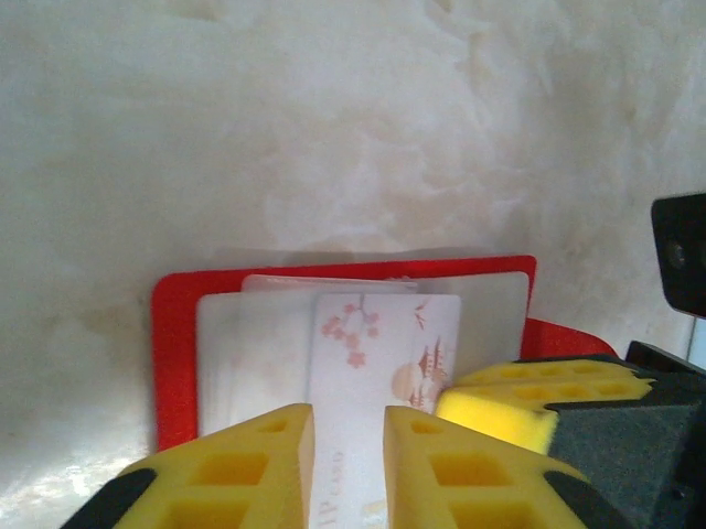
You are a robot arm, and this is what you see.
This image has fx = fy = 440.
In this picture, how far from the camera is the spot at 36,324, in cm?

9.2 cm

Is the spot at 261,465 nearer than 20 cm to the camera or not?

yes

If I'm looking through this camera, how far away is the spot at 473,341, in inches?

6.5 in

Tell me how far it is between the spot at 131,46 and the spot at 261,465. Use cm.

9.2 cm

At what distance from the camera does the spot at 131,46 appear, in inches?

3.8 in

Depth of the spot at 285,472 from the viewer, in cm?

6.4 cm

